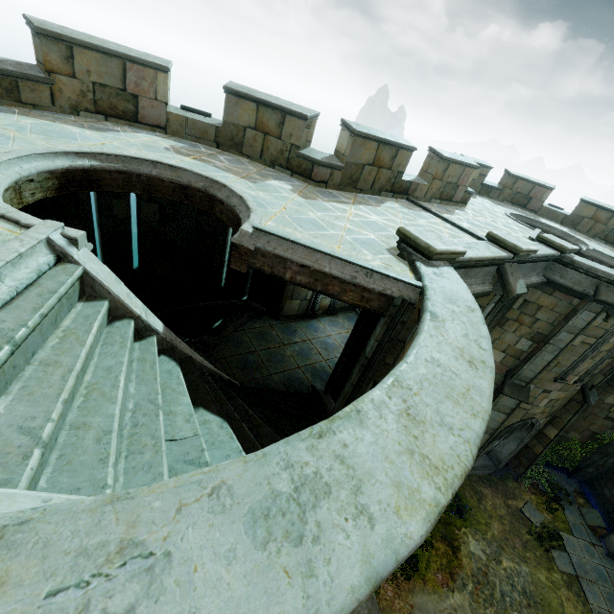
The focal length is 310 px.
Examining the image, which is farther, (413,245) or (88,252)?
(413,245)

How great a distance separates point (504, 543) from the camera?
40.8 ft

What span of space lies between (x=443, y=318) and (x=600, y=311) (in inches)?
370

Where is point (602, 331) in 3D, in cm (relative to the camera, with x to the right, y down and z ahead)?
(987, 82, 1023)

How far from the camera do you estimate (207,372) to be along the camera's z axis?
483 centimetres

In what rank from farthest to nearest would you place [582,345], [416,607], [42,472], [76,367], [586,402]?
[586,402]
[582,345]
[416,607]
[76,367]
[42,472]

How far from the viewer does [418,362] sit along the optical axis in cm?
289

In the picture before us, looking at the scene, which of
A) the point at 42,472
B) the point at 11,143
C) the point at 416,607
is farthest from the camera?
the point at 416,607

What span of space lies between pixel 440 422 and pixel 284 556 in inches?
58.8

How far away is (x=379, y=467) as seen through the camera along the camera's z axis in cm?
191

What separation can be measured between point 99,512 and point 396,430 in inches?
69.3

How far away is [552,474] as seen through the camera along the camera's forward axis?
617 inches

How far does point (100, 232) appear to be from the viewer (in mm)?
8680

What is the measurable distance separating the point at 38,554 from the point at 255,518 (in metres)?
0.86

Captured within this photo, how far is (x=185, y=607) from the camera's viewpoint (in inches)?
47.2

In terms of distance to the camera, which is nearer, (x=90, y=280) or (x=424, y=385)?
(x=424, y=385)

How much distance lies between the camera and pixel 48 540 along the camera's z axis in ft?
4.08

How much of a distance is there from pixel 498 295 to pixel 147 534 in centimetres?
845

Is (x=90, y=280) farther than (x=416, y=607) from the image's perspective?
No

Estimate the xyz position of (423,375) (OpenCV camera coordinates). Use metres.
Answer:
(1.05, 0.62, 2.75)

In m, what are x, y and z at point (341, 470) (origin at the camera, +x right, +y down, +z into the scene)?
(0.20, 0.97, 1.83)

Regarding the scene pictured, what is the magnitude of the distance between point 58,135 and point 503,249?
952cm

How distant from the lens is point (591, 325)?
33.3 ft
